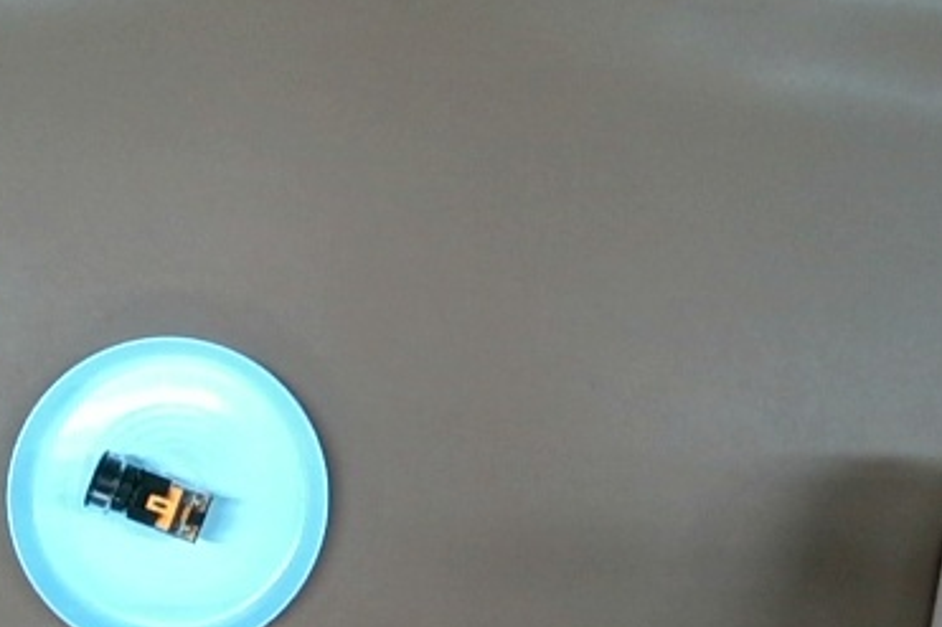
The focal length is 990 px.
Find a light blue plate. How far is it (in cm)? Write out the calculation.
Position in the image: (189, 409)
Edges: (8, 497), (328, 497)
Span in pixels = 328 - 8 = 320 px
Actual span ≈ 18.6 cm
Distance = focal length · actual span / span in pixels = 990 · 18.6 / 320 = 57.5 cm
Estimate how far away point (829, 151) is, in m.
0.594
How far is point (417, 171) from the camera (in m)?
0.590
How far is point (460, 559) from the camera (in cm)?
58.9
